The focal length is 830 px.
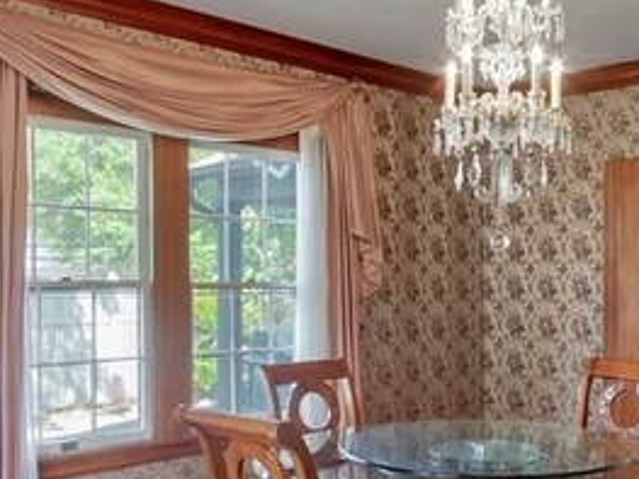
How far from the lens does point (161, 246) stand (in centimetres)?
390

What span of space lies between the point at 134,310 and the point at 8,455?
2.85 ft

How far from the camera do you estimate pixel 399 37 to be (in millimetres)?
4246

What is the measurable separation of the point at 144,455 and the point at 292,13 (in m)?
2.12

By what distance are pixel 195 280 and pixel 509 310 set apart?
2151 millimetres

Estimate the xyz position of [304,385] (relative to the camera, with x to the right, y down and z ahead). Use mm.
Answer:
(-52, 575, 3272)

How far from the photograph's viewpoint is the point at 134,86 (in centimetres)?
366

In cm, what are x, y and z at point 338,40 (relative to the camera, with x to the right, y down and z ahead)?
(11, -102, 433)

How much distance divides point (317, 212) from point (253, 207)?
12.9 inches

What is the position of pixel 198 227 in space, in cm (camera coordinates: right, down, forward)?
(-58, -6, 411)

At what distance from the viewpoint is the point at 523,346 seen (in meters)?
5.14

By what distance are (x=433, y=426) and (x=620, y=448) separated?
0.72 m

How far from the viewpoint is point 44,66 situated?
3.41 metres

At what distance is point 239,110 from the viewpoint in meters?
4.02

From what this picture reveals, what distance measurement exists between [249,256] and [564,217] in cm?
198

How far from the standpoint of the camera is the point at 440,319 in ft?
16.7

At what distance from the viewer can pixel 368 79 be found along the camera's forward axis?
4.76 meters

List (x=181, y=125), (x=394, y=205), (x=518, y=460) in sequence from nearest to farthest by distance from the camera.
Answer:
1. (x=518, y=460)
2. (x=181, y=125)
3. (x=394, y=205)

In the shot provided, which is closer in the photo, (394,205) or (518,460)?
(518,460)

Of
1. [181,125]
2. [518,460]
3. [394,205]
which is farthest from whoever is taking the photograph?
[394,205]

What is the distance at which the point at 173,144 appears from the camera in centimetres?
395

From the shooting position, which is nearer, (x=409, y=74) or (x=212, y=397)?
(x=212, y=397)

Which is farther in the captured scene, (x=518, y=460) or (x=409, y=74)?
(x=409, y=74)
